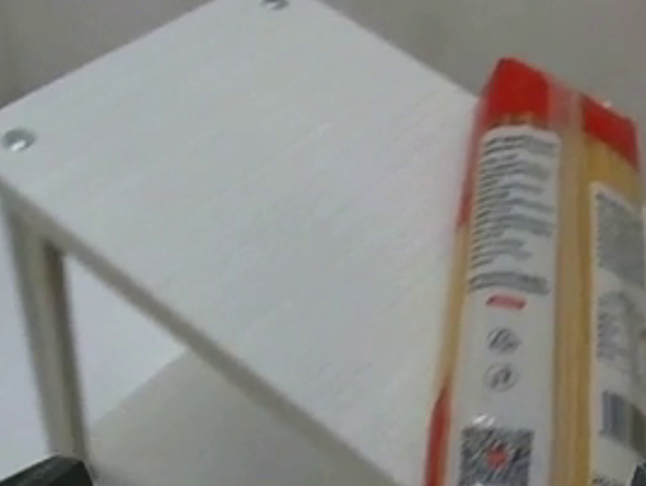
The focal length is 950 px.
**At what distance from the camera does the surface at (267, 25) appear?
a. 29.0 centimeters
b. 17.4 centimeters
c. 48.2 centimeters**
c

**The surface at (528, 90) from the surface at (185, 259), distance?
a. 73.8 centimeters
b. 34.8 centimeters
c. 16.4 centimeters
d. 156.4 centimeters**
c

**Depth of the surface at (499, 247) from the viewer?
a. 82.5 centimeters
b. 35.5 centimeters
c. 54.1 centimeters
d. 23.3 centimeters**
b

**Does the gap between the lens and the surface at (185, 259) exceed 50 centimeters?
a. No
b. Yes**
a

